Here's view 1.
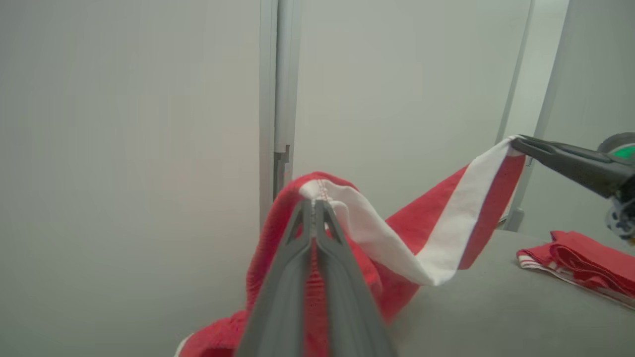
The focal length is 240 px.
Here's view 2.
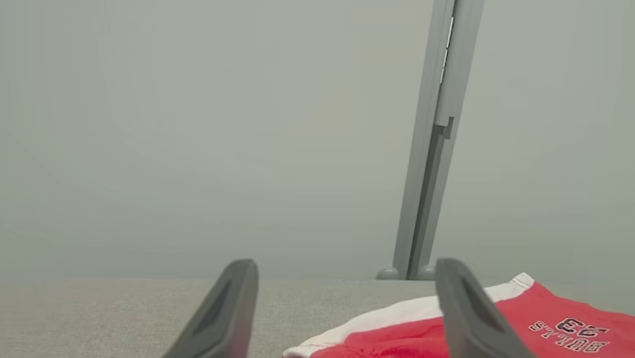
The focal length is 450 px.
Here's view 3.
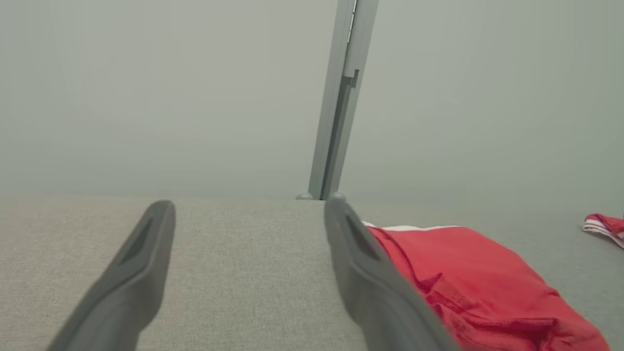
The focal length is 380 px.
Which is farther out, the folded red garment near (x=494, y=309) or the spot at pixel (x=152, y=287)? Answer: folded red garment near (x=494, y=309)
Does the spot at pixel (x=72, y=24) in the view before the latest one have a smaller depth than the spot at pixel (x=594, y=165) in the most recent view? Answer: yep
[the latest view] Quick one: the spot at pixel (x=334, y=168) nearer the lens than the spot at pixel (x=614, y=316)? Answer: nope
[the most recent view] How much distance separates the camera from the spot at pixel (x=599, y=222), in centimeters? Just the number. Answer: 54.2
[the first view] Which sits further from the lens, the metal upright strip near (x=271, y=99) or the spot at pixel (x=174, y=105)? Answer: metal upright strip near (x=271, y=99)
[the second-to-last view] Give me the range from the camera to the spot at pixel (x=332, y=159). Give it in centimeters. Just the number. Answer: 70.3
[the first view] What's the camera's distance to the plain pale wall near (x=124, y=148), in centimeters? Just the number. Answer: 31.6
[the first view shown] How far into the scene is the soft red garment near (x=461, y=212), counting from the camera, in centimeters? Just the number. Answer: 20.8
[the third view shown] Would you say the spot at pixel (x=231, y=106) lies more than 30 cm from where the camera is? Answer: yep
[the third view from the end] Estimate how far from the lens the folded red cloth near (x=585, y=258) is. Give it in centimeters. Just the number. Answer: 30.9
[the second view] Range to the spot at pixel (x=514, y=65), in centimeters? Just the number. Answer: 69.0
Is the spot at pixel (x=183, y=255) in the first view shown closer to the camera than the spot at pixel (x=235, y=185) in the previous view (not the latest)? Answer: yep
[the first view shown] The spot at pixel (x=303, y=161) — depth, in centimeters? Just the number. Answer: 49.9
